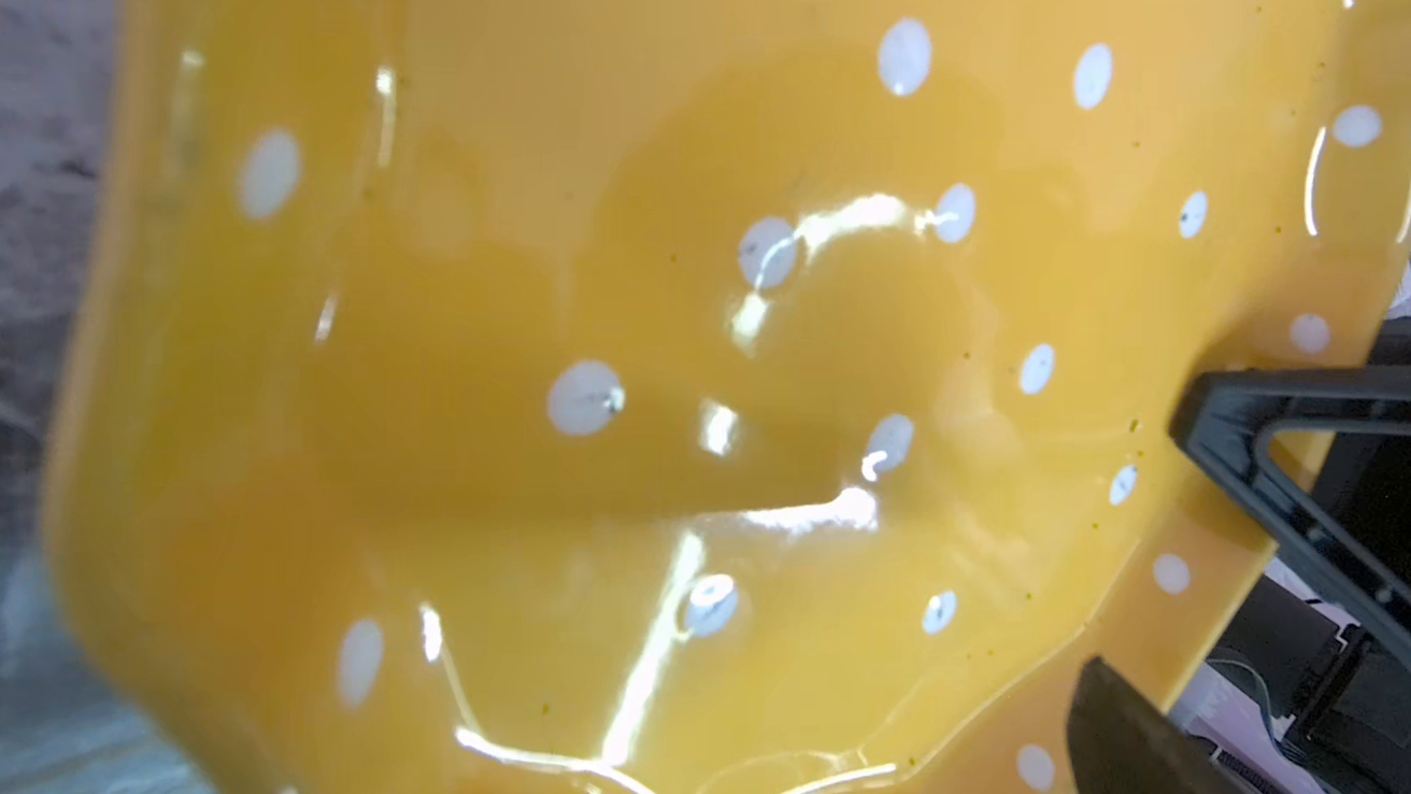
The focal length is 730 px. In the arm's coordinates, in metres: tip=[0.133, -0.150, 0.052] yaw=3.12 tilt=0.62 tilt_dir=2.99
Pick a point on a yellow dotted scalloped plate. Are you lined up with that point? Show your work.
Yellow dotted scalloped plate: at (739, 218)
Where the gripper would land if it went straight down: (663, 584)
Offset right in the picture ≈ 0.017 m
Offset up in the picture ≈ 0.050 m
Picture right, in the arm's axes = (cos(yaw), sin(yaw)) = (cos(3.12), sin(3.12)) = (-1.000, 0.022)
Picture up, in the arm's axes = (-sin(yaw), cos(yaw)) = (-0.022, -1.000)
Move = offset right × picture right + offset up × picture up = 0.017 × (-1.000, 0.022) + 0.050 × (-0.022, -1.000) = (-0.018, -0.050) m
Goal = tip + move = (0.133, -0.150) + (-0.018, -0.050) = (0.115, -0.200) m
Distance to move = √((-0.018)² + (-0.050)²) = 0.053 m
Lined up (within 0.02 m)? 0.053 ≥ 0.02, so no
